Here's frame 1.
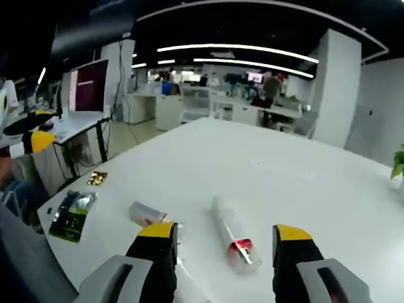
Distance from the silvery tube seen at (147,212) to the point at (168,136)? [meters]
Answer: roughly 0.51 m
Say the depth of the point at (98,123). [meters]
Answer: roughly 0.51 m
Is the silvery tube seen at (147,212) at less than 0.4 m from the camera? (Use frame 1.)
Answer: yes
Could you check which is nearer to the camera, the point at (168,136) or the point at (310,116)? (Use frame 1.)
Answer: the point at (168,136)
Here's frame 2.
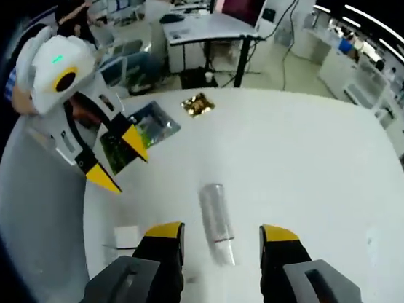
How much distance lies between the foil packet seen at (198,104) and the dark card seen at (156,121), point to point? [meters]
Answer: roughly 0.10 m
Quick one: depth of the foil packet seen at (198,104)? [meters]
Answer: roughly 0.34 m
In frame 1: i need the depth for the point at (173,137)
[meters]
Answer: roughly 0.73 m
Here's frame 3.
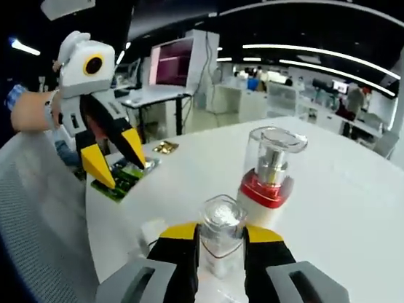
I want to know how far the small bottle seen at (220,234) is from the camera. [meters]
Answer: roughly 0.09 m
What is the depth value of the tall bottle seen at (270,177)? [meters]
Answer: roughly 0.10 m
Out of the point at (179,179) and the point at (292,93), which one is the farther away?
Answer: the point at (292,93)
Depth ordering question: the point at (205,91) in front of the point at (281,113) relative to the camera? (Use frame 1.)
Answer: yes
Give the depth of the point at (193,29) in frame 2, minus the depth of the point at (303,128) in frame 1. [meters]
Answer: -1.39 m
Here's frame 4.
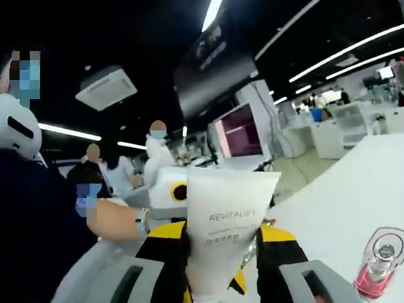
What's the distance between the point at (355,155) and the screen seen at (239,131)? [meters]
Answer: roughly 0.59 m
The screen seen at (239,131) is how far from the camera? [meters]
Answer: roughly 0.68 m
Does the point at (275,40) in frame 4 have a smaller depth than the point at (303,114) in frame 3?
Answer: no
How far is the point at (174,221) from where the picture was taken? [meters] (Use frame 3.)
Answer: roughly 0.22 m
